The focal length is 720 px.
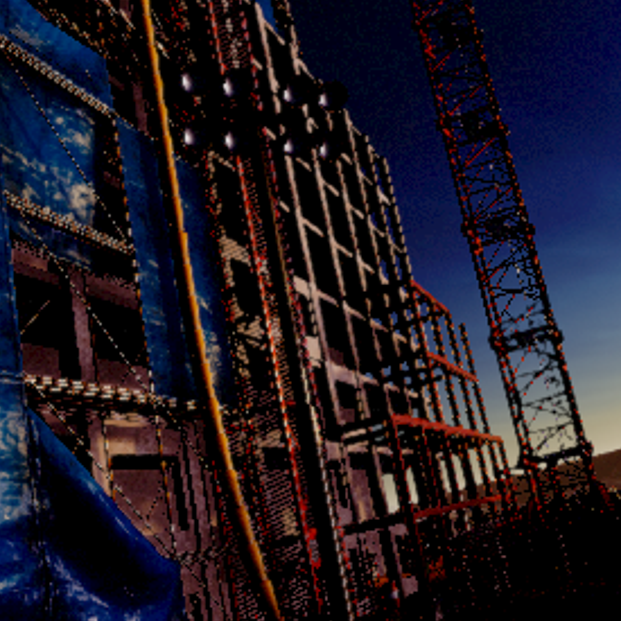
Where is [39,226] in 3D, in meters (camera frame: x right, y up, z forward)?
(-5.94, 1.83, 18.41)

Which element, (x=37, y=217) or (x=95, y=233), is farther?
(x=95, y=233)

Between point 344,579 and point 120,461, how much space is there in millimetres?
14970

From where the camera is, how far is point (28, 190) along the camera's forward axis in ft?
60.5

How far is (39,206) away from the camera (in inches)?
703

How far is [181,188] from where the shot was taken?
77.9 feet

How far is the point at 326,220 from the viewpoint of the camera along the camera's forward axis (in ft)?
134

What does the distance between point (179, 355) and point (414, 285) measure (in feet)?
68.1

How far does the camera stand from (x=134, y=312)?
23589 millimetres

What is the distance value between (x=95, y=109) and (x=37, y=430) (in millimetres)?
9554

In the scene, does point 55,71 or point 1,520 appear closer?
point 1,520

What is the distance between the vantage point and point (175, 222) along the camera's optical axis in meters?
21.9

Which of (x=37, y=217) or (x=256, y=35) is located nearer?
(x=37, y=217)

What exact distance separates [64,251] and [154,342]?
9.84ft

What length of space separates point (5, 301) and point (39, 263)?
1088 cm

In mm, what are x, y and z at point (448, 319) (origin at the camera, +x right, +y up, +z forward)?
(8864, -624, 45273)

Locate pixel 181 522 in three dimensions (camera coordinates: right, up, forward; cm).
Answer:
(-360, -629, 2213)

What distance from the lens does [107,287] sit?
29131 millimetres

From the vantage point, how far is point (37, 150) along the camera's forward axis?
19.1 meters

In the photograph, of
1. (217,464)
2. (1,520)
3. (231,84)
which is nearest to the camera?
(231,84)

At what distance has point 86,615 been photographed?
48.9ft

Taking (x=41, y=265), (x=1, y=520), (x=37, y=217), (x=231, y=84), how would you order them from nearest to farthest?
(x=231, y=84) → (x=1, y=520) → (x=37, y=217) → (x=41, y=265)

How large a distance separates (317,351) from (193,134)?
22606mm
